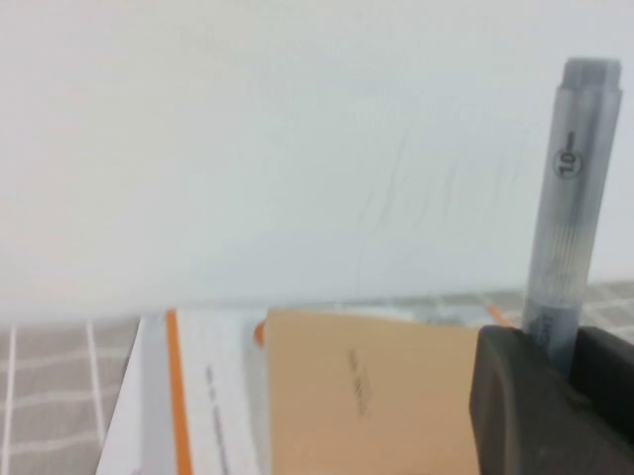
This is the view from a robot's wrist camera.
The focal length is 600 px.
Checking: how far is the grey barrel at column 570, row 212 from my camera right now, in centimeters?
10.9 cm

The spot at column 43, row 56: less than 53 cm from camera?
Yes

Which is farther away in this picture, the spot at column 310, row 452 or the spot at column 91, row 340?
The spot at column 91, row 340

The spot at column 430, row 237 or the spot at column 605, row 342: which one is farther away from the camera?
The spot at column 430, row 237

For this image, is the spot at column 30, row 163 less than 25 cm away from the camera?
No

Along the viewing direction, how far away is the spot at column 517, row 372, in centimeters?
9.2 cm

